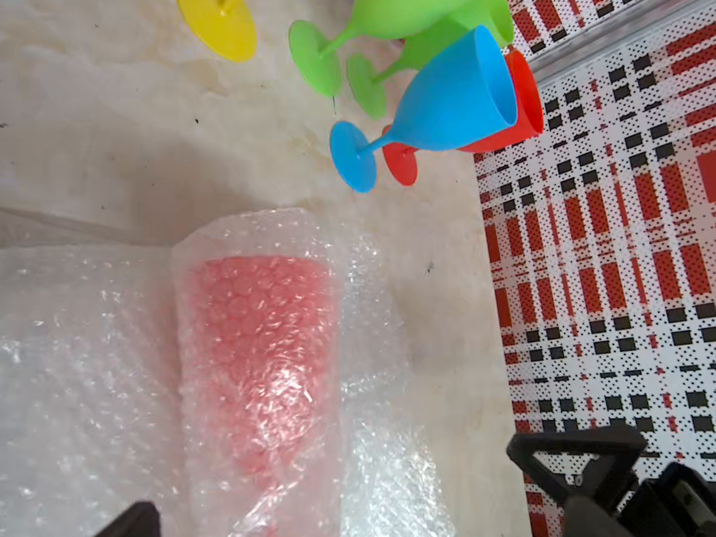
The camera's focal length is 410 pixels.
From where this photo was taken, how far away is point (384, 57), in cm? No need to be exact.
From where the picture was taken, point (384, 57) is about 58 cm away.

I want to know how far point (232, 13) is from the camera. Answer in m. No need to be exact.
Point (232, 13) is at a depth of 0.37 m.

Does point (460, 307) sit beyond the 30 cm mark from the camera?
yes

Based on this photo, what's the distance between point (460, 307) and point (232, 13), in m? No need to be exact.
The distance of point (460, 307) from point (232, 13) is about 0.42 m.

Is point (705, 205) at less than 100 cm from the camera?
yes

